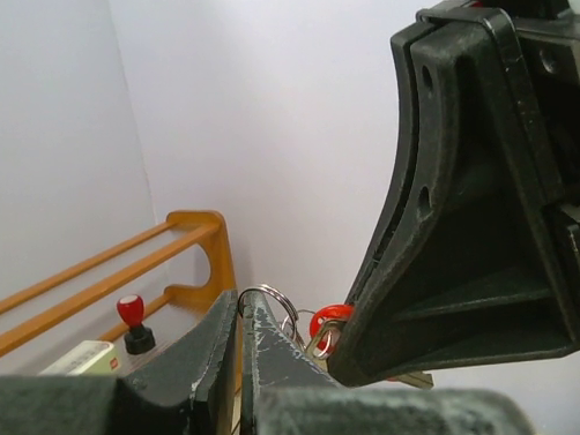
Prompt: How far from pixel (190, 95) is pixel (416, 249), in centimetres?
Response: 65.9 cm

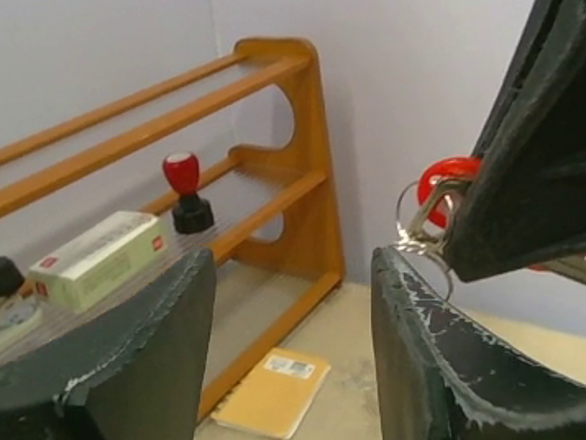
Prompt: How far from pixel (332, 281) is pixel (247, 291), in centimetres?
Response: 11.3 cm

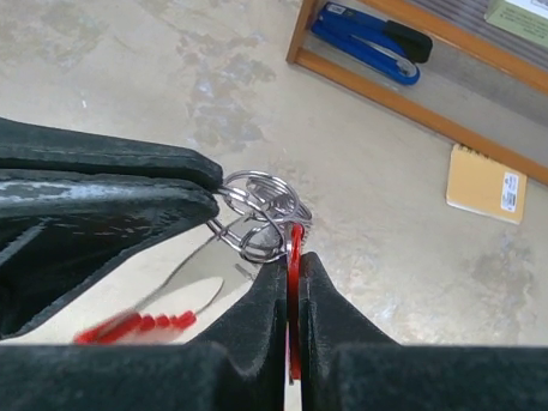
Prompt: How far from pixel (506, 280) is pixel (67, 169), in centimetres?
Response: 57.4 cm

